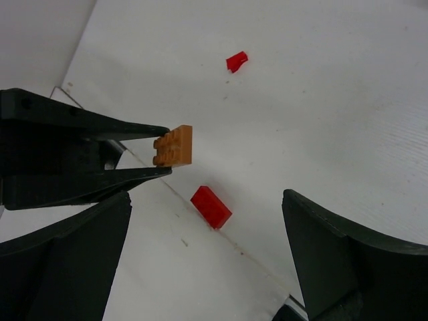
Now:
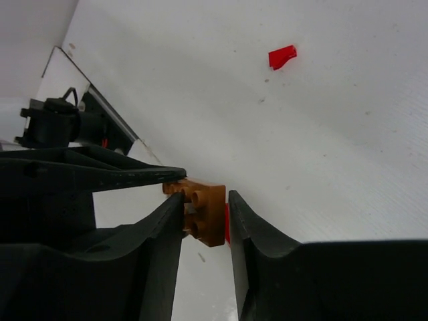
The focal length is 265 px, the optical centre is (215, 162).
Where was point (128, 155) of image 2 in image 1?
[118, 165]
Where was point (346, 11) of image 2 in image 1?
[279, 22]
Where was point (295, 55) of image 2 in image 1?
[246, 59]
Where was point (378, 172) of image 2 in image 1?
[318, 135]
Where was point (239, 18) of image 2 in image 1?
[203, 40]
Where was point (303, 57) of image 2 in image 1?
[252, 60]
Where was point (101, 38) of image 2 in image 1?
[95, 73]
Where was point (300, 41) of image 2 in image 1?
[249, 48]
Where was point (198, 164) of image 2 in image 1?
hidden
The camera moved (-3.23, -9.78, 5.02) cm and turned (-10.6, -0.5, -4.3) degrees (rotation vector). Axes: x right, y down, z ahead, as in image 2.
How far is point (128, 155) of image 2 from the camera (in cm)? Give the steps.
Same point in image 1: (118, 165)
Lens distortion: small
Corrected for the turn = (118, 165) rotated by (10.6, 0.5, 4.3) degrees = (121, 108)
Parallax in y = 108 - 155 = -47 px
Pixels from centre = 108 - 162 = -54 px
Depth = (focal length · move down - pixels from centre · move ahead) / parallax = (265 · (-9.78) - (-54) · 5.02) / (-47) = (-2591.7 - (-271.08)) / (-47) = -2320.62 / (-47) = 49.4 cm
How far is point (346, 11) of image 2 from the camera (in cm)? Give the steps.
Same point in image 1: (279, 22)
Lens distortion: small
Corrected for the turn = (279, 22) rotated by (10.6, 0.5, 4.3) degrees = (303, -42)
Parallax in y = -42 - 11 = -53 px
Pixels from centre = -42 - 162 = -204 px
Depth = (focal length · move down - pixels from centre · move ahead) / parallax = (265 · (-9.78) - (-204) · 5.02) / (-53) = (-2591.7 - (-1024.08)) / (-53) = -1567.62 / (-53) = 29.6 cm
